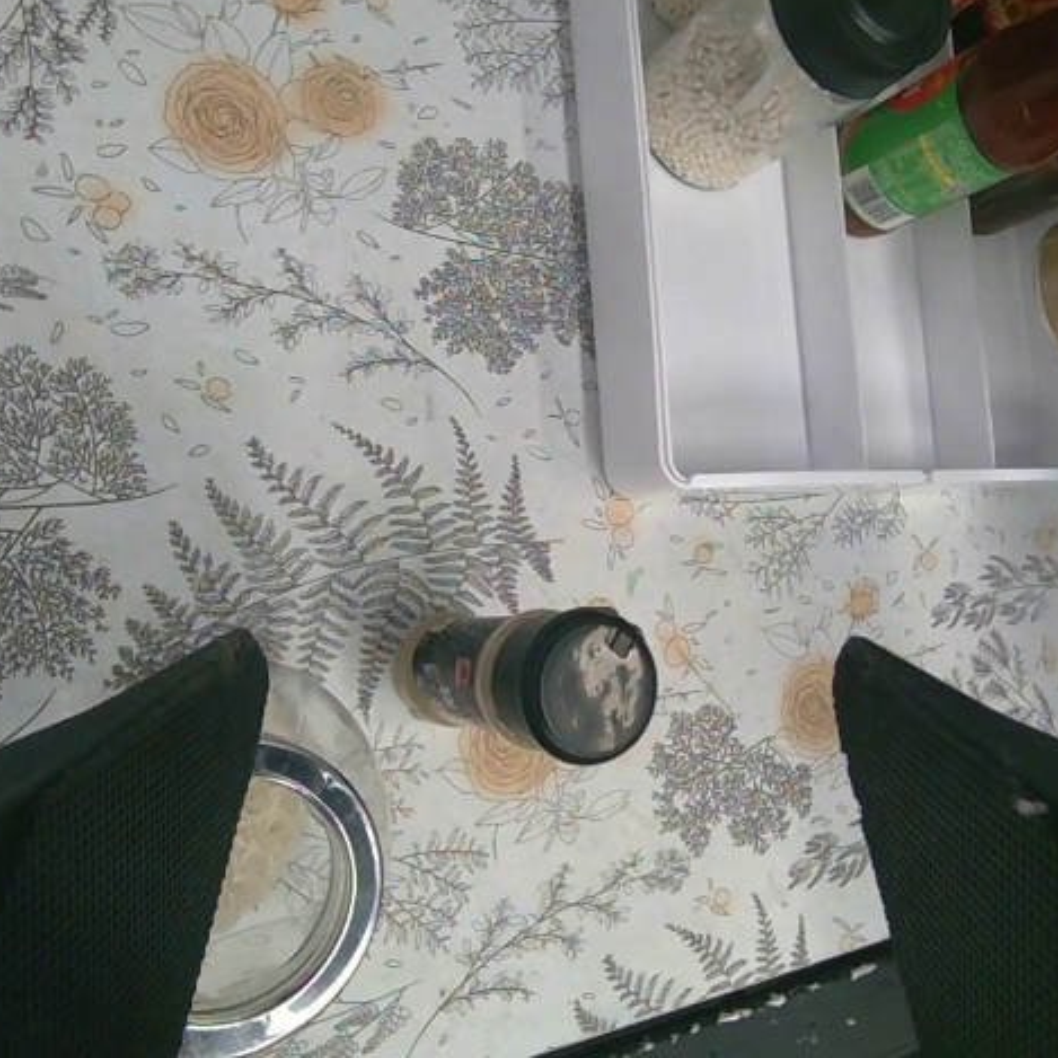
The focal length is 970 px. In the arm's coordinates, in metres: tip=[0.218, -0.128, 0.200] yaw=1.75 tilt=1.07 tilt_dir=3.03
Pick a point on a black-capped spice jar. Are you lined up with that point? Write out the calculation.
Black-capped spice jar: at (538, 675)
Where the gripper would land if it went straight down: (281, 646)
Error right in the picture ≈ 0.042 m
Error up in the picture ≈ -0.007 m
Picture right, in the arm's axes = (cos(yaw), sin(yaw)) = (cos(1.75), sin(1.75)) = (-0.178, 0.984)
Picture up, in the arm's axes = (-sin(yaw), cos(yaw)) = (-0.984, -0.178)
Move = error right × picture right + error up × picture up = 0.042 × (-0.178, 0.984) + (-0.007) × (-0.984, -0.178) = (-0.001, 0.043) m
New position = tip + move = (0.218, -0.128) + (-0.001, 0.043) = (0.217, -0.085) m
Length of the move = √((-0.001)² + 0.043²) = 0.043 m
Lined up (within 0.02 m)? 0.043 ≥ 0.02, so no
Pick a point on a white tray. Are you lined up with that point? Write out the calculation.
White tray: at (824, 359)
Where the gripper would land if it went straight down: (281, 646)
Error right in the picture ≈ 0.222 m
Error up in the picture ≈ 0.123 m
Picture right, in the arm's axes = (cos(yaw), sin(yaw)) = (cos(1.75), sin(1.75)) = (-0.178, 0.984)
Picture up, in the arm's axes = (-sin(yaw), cos(yaw)) = (-0.984, -0.178)
Move = error right × picture right + error up × picture up = 0.222 × (-0.178, 0.984) + 0.123 × (-0.984, -0.178) = (-0.161, 0.197) m
New position = tip + move = (0.218, -0.128) + (-0.161, 0.197) = (0.057, 0.069) m
Length of the move = √((-0.161)² + 0.197²) = 0.254 m
Lined up (within 0.02 m)? 0.254 ≥ 0.02, so no
